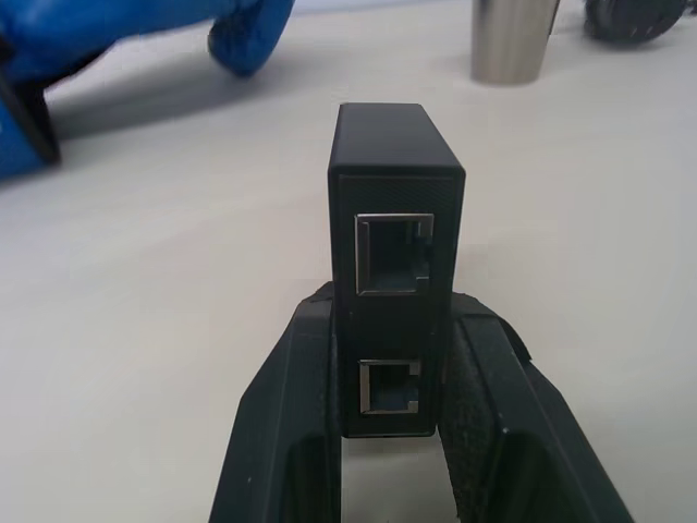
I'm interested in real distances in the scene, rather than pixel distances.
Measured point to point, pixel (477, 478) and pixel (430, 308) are one inch apart.
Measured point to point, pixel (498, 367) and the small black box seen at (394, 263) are one inch apart.
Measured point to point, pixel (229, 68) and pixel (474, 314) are thirteen inches apart.
